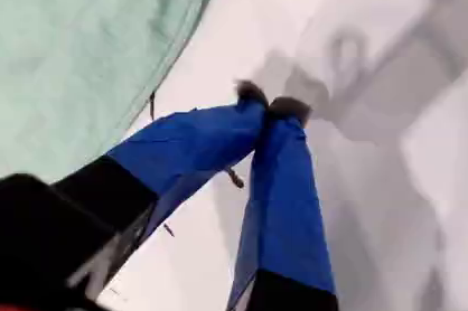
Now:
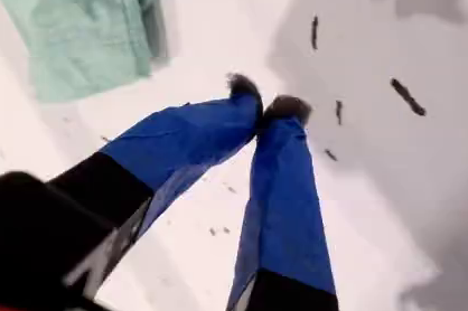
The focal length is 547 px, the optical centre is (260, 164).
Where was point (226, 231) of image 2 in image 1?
hidden
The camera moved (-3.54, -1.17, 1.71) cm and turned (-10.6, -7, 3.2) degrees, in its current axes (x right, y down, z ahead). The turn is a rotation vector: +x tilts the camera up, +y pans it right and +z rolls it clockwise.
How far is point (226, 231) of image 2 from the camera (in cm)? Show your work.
Match in image 1: hidden, so can't triangulate
Estimated depth ~ 24.9 cm
